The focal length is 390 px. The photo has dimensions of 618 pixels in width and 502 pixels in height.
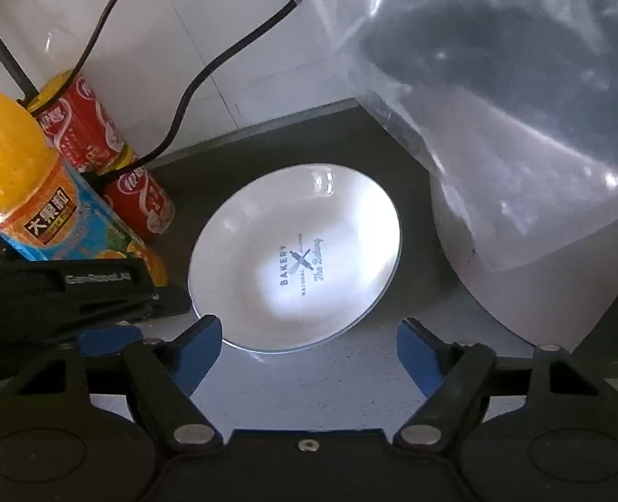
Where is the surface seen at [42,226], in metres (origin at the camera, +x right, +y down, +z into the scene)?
(-0.186, -0.015, 0.222)

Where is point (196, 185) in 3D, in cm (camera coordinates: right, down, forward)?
(-12.1, -6.9, 40.0)

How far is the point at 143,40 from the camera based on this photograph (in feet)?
0.925

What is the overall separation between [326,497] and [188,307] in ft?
0.998

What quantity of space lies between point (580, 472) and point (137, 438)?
7.0 cm

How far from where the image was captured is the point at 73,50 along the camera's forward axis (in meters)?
0.275

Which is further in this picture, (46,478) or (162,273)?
(162,273)

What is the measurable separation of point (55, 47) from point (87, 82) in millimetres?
53

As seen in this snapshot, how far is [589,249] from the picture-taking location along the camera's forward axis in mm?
116

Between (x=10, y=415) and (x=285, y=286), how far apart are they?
0.258m

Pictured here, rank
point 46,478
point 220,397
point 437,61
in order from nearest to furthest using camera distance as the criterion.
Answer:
point 46,478 → point 437,61 → point 220,397

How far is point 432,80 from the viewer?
0.111 metres

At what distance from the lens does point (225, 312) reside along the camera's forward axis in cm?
29.2

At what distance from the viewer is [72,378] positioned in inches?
2.64

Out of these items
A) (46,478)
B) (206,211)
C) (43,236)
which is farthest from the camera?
(206,211)

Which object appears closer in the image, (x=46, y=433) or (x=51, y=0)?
(x=46, y=433)

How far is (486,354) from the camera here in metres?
0.084

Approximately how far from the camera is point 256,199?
1.123 ft

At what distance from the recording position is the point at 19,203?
20.6cm

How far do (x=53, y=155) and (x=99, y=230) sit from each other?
0.227 ft

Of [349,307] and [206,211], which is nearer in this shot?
[349,307]

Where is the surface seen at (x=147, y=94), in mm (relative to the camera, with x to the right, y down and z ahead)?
(-156, -149, 326)

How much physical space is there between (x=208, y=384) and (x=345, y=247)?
6.01 inches
